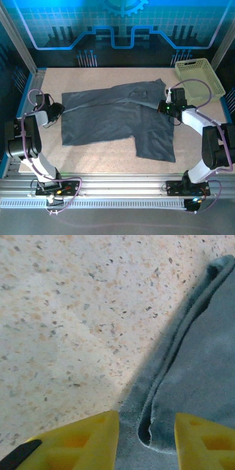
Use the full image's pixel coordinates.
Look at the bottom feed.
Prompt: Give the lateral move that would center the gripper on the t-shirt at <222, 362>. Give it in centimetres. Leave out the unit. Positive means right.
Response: 6.3

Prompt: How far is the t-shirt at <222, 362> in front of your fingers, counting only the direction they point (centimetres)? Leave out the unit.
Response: 7.0

